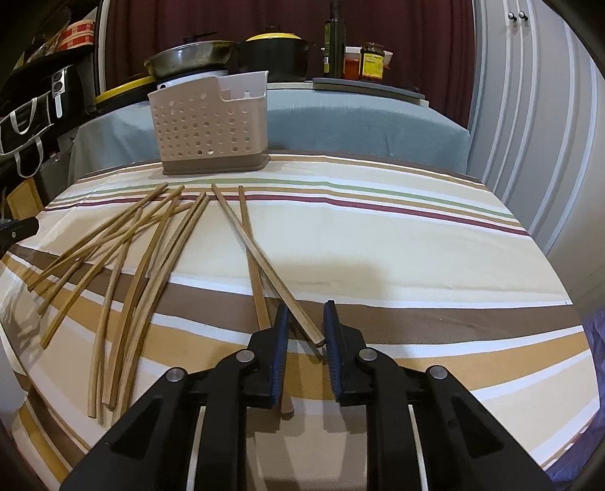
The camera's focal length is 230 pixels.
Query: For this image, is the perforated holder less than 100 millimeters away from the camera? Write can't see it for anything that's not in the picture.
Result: No.
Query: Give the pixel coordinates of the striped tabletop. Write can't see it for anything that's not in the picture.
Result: [397, 242]
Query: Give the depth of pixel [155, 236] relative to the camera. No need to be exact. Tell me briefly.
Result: The depth of pixel [155, 236] is 189 millimeters.
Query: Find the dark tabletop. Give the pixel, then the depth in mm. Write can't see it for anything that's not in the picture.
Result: can't see it
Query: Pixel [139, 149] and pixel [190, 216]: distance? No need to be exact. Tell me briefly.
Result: The distance from pixel [139, 149] to pixel [190, 216] is 537 millimeters.
